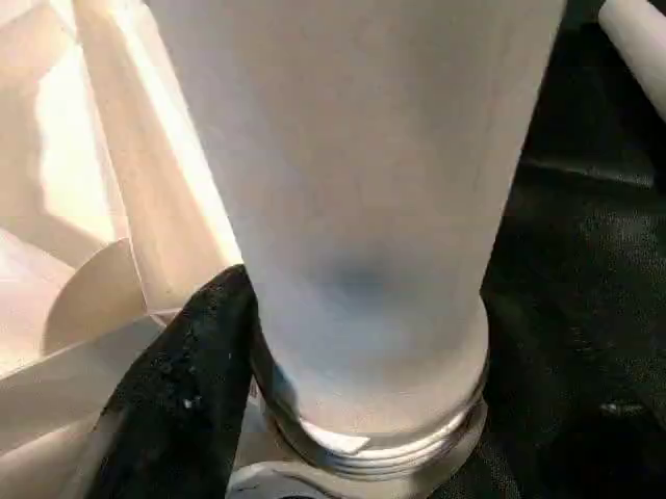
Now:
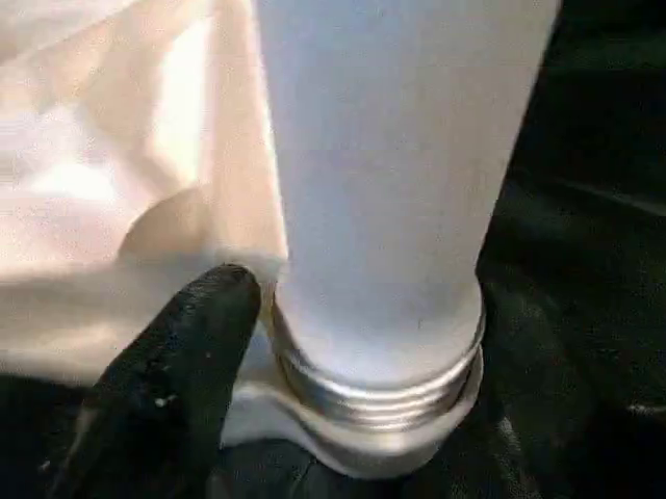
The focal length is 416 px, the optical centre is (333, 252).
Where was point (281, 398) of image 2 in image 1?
moved
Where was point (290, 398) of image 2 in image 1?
moved
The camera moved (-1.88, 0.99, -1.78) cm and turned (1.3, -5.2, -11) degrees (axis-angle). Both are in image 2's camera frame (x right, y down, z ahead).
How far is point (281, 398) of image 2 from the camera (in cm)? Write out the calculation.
Match in image 1: it moved, so can't triangulate
Depth ≈ 9.0 cm
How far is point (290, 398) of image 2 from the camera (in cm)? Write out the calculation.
Match in image 1: it moved, so can't triangulate
Depth ≈ 9.0 cm
